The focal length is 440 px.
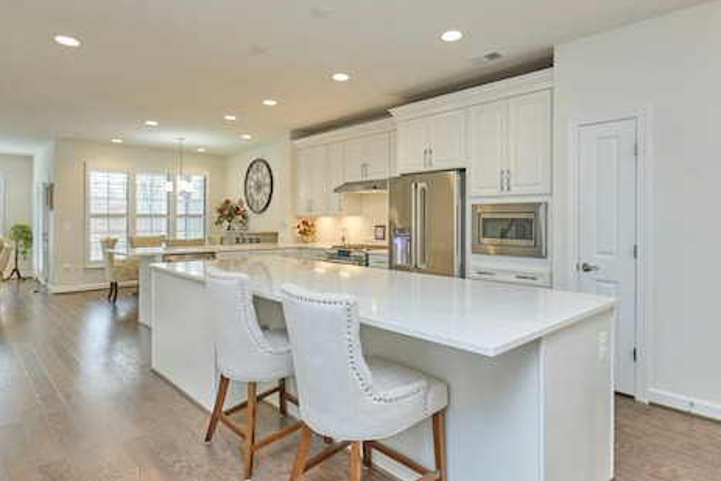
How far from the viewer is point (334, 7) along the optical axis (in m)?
2.77

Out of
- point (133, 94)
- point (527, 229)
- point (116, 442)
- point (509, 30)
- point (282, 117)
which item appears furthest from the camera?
point (282, 117)

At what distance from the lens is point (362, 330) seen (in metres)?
2.35

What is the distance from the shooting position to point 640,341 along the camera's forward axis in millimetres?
3023

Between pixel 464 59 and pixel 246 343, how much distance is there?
9.59 ft

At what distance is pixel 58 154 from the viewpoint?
7.60 metres

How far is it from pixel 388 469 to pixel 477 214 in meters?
2.49

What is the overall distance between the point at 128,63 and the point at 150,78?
42cm

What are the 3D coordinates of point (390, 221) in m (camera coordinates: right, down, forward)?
(0.33, -0.21, 4.85)

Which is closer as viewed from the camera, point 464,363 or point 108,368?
point 464,363

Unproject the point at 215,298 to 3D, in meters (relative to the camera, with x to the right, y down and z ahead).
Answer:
(-0.72, 0.29, 2.26)

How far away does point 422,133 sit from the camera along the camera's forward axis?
14.8ft

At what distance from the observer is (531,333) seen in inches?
57.0

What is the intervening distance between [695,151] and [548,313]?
196 cm

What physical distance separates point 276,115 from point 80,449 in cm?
433

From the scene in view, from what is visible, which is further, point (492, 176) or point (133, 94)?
point (133, 94)

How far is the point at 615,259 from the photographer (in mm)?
3129

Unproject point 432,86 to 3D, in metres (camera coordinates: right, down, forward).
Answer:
(0.74, -1.58, 4.46)

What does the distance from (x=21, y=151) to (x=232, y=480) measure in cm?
981

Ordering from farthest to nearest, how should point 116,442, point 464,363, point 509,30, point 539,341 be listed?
point 509,30, point 116,442, point 464,363, point 539,341

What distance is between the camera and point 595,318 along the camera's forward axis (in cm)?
191

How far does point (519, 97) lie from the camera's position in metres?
3.70

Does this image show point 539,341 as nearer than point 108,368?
Yes
